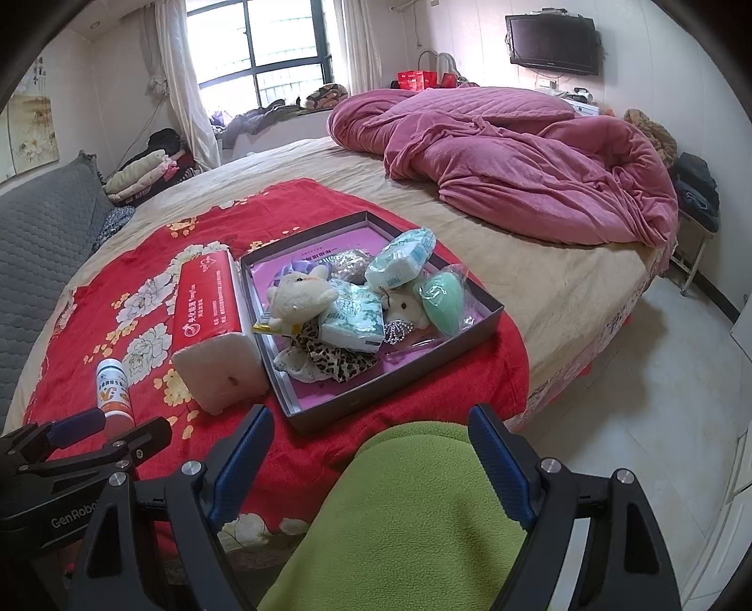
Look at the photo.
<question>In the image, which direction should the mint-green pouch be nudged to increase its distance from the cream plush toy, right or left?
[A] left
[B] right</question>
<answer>B</answer>
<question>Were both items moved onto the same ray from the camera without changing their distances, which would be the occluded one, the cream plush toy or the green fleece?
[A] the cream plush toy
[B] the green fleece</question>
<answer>A</answer>
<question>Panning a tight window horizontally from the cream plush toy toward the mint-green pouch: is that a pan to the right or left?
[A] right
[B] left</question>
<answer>A</answer>
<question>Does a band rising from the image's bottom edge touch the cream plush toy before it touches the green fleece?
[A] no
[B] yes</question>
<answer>A</answer>
